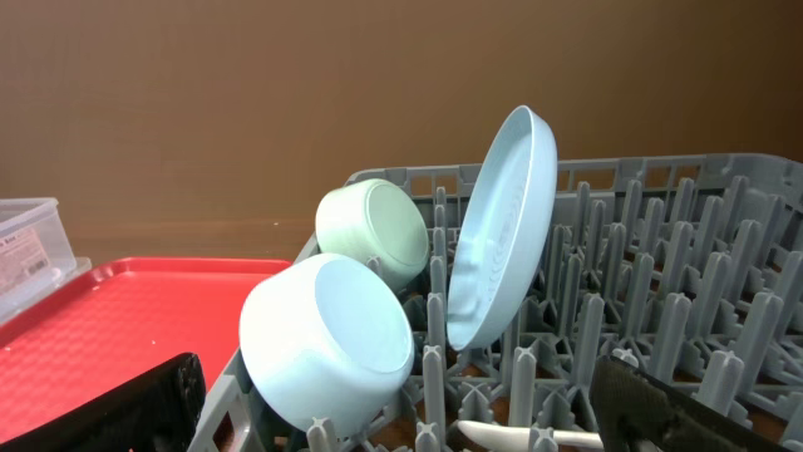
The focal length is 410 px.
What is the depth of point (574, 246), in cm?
46.8
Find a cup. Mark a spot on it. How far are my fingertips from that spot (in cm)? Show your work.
Where the fingertips would meet: pixel (396, 374), depth ≈ 9.5 cm
Cup: pixel (324, 327), depth ≈ 22.5 cm
Ahead = object depth - fingertip depth = 22.5 - 9.5 = 13.0 cm
Right of the fingertips ≈ -4.0 cm
Down from the fingertips ≈ 2.2 cm
Total distance = √(ahead² + right² + down²) = √(13.0² + (-4.0)² + 2.2²) = 13.8 cm
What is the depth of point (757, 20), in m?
0.489
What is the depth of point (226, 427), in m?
0.219
